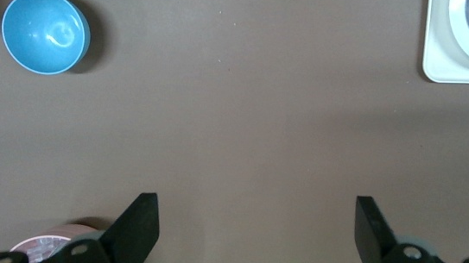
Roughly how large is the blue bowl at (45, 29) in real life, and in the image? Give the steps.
True size ≈ 13.4 cm
Edge pixels: (19, 63), (69, 2)
Apparent size = sqrt((69 - 19)^2 + (63 - 2)^2) = 79 px
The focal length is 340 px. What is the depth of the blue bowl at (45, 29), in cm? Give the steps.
Depth = focal length * true size / apparent size = 340 * 13.4 / 79 = 57.7 cm
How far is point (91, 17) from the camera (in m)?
0.589
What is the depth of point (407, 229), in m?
0.655
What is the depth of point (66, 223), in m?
0.649
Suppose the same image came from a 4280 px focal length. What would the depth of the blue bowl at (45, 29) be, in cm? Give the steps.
Depth = focal length * true size / apparent size = 4280 * 13.4 / 79 = 726.0 cm
